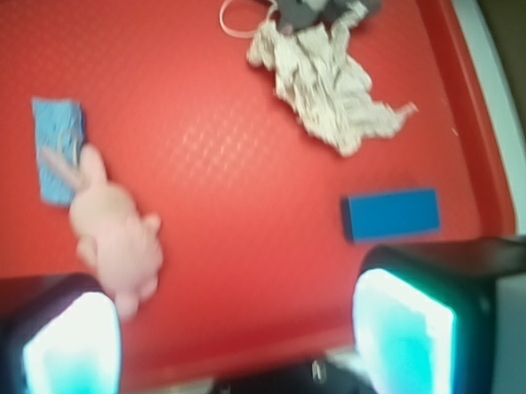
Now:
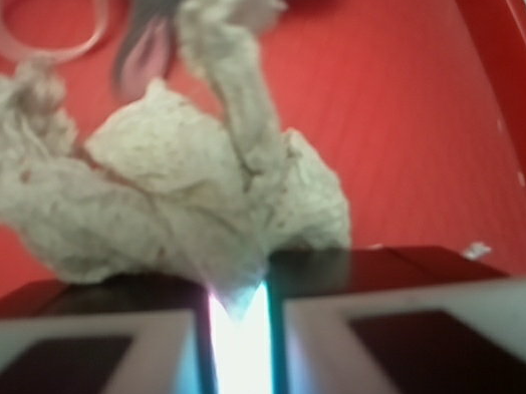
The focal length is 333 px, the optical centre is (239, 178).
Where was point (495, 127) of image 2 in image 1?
[444, 101]
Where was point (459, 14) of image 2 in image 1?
[432, 44]
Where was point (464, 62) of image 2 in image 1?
[430, 67]
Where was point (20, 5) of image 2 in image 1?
[234, 13]
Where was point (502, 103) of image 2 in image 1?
[449, 90]
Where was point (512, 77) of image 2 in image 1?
[454, 76]
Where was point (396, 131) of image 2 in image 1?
[388, 93]
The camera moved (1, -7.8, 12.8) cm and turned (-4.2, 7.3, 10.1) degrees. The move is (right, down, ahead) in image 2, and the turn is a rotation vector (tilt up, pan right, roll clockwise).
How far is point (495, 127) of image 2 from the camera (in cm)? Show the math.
Match in image 1: (444, 101)
Lens distortion: too large to triangulate
Estimated depth: about 11.7 cm
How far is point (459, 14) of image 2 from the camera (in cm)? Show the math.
Match in image 1: (432, 44)
Lens distortion: too large to triangulate
Estimated depth: about 11.6 cm
